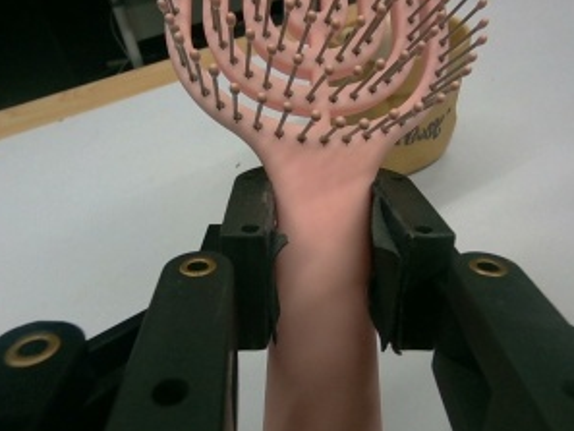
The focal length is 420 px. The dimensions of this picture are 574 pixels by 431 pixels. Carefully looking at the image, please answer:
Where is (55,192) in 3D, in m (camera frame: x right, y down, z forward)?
(-0.158, -0.016, 0.286)

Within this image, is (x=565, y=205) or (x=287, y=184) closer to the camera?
(x=287, y=184)

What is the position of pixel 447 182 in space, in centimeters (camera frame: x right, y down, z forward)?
(9.8, -2.0, 25.6)

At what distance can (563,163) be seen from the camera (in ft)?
0.852

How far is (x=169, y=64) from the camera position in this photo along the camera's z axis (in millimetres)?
451

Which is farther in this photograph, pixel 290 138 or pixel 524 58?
pixel 524 58

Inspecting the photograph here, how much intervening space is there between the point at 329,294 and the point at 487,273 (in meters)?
0.035

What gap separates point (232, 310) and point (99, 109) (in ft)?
1.153

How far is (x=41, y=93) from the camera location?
59.96 inches

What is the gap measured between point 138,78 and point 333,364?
1.372ft

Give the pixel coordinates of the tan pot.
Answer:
(422, 134)

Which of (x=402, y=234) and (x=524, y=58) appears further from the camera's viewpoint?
(x=524, y=58)

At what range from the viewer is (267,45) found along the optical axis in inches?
3.53

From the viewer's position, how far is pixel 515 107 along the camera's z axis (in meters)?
0.307

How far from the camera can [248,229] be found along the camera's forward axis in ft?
0.267

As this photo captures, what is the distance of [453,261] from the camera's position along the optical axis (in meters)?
0.075

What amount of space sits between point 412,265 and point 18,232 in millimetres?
264

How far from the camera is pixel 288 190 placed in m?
0.097
